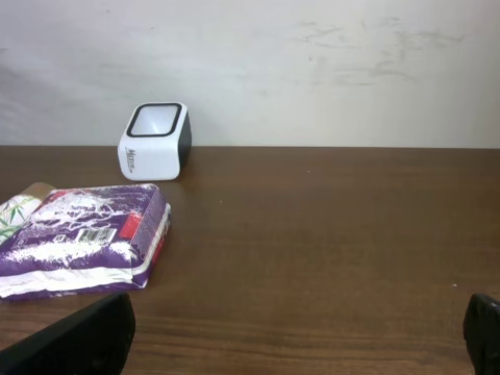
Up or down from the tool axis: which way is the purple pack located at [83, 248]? down
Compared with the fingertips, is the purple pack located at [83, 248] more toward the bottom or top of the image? top
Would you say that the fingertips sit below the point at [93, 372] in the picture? no
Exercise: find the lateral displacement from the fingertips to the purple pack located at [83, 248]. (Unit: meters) 0.191 to the left
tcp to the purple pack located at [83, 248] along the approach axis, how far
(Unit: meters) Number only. 0.176
